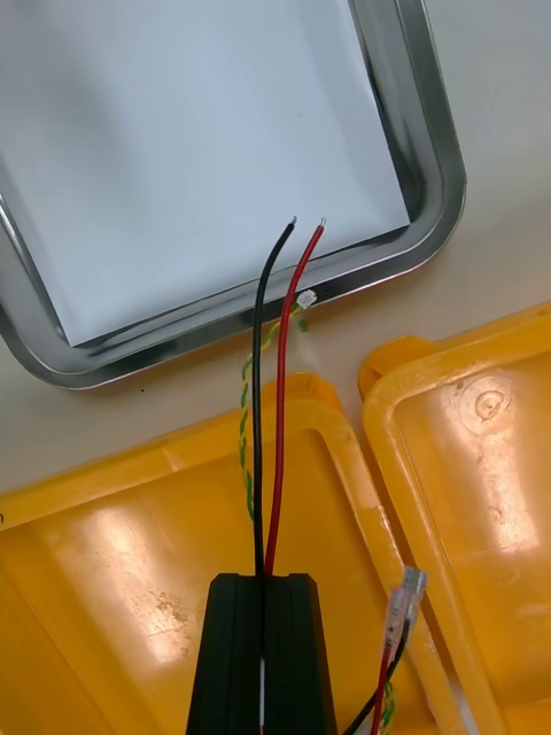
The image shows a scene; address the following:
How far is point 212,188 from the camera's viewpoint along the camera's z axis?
248 millimetres

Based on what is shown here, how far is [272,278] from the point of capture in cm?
25.5

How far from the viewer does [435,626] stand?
0.252 meters

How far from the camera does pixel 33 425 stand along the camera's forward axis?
0.307m

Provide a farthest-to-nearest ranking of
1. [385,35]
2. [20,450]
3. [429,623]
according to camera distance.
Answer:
[20,450]
[429,623]
[385,35]

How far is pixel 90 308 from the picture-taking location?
27.3 centimetres

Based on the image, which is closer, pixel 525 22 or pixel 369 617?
pixel 525 22

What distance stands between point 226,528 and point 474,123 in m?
0.287

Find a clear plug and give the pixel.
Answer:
(404, 603)

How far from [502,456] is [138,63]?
0.308 metres

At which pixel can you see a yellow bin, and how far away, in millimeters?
(103, 551), 330 millimeters

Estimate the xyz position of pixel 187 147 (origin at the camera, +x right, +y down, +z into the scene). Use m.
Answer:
(-0.042, -0.118, 0.242)

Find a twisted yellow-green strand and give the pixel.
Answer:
[243, 424]

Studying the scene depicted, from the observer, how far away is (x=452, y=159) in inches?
8.26

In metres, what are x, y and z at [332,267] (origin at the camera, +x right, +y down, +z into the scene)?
(0.035, -0.053, 0.241)

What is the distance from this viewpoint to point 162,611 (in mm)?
344

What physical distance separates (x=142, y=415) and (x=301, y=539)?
0.138 m

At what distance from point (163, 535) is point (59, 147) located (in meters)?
0.256

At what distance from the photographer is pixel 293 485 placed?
0.300m

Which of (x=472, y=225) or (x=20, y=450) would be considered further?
(x=20, y=450)
